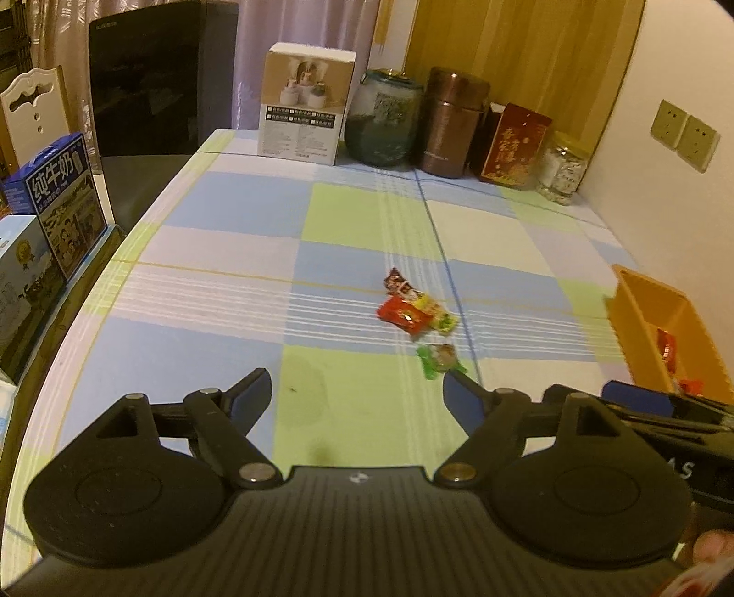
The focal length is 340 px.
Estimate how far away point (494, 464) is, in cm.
6.3
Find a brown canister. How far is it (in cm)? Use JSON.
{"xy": [452, 108], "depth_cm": 51.8}
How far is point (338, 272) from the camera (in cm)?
36.8
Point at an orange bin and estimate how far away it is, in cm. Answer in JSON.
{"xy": [648, 295], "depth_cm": 37.9}
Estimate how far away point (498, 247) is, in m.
0.465
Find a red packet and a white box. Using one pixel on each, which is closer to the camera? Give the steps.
Red packet: pixel (396, 312), depth ~ 32.4 cm
White box: pixel (307, 81), depth ~ 44.9 cm
Compare the depths: 32.4 < 44.9
Closer to the camera: red packet
